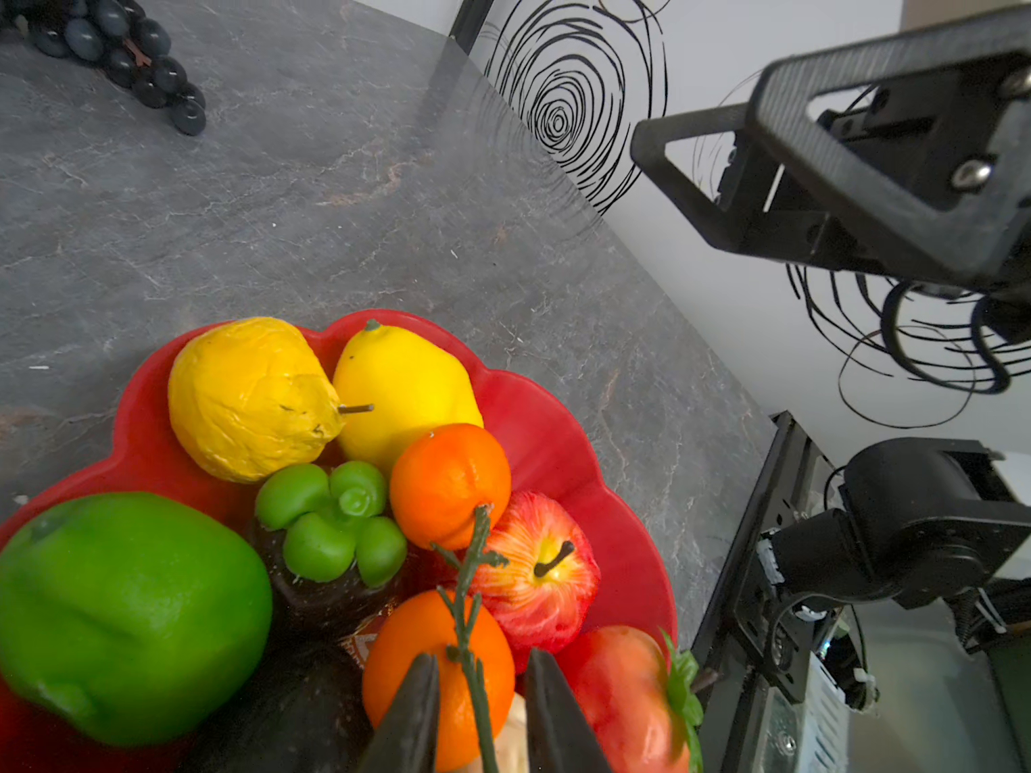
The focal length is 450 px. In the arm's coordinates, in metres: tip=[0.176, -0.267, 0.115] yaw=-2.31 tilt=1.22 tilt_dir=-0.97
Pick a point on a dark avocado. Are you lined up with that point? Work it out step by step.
Dark avocado: pixel (275, 729)
Where the gripper would land if lowered vertically: (325, 736)
Gap right in the picture ~ -0.029 m
Gap up in the picture ~ -0.006 m
Picture right, in the arm's axes = (cos(yaw), sin(yaw)) = (cos(-2.31), sin(-2.31)) = (-0.674, -0.739)
Picture up, in the arm's axes = (-sin(yaw), cos(yaw)) = (0.739, -0.674)
Move = gap right * picture right + gap up * picture up = -0.029 * (-0.674, -0.739) + (-0.006) * (0.739, -0.674) = (0.015, 0.025) m
New position = tip + move = (0.176, -0.267) + (0.015, 0.025) = (0.191, -0.242) m
Length of the move = sqrt(0.015**2 + 0.025**2) = 0.029 m
Lined up (within 0.02 m)? 0.029 >= 0.02, so no
